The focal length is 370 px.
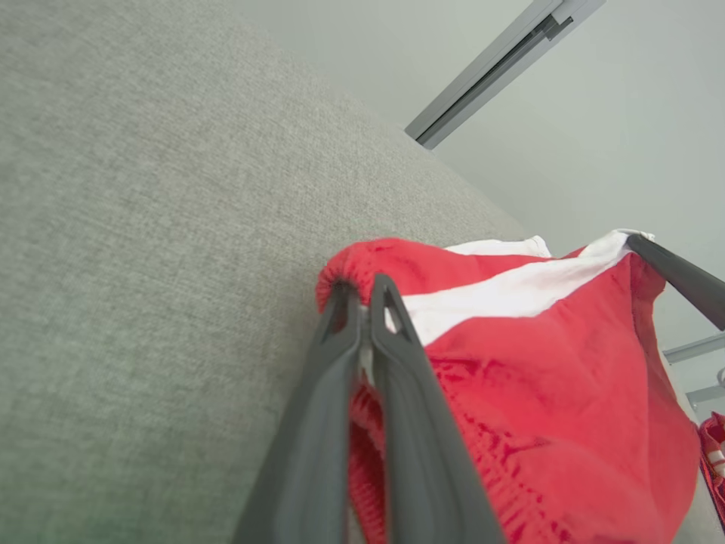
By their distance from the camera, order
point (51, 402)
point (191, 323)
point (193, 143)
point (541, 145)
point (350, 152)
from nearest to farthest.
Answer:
point (51, 402) → point (191, 323) → point (193, 143) → point (350, 152) → point (541, 145)

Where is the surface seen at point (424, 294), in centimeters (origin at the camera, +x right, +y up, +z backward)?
(2.9, -1.0, -17.1)

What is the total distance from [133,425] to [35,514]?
2.3 centimetres

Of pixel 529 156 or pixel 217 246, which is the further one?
pixel 529 156

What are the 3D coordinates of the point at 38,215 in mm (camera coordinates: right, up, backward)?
(-85, 15, -95)

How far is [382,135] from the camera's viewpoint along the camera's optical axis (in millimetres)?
251

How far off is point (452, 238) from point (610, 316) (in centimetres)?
13.7

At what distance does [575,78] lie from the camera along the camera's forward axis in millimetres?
506

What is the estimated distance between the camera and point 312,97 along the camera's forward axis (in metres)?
0.216

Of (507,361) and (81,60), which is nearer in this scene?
(81,60)

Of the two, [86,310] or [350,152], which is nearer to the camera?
[86,310]

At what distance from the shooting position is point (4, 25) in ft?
0.373

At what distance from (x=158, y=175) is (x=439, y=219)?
0.534ft

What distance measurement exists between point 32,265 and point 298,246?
0.261 ft

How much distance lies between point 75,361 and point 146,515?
38mm

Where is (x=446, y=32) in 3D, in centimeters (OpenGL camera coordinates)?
(11.3, 32.0, -47.1)

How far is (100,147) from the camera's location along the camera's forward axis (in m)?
0.114

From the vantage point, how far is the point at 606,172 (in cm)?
61.9

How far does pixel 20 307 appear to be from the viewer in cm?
8.4

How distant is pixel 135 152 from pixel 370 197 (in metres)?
0.109

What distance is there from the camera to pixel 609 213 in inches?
26.95

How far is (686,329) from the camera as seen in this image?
905mm

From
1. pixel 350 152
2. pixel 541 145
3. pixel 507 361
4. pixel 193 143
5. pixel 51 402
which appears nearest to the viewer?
pixel 51 402
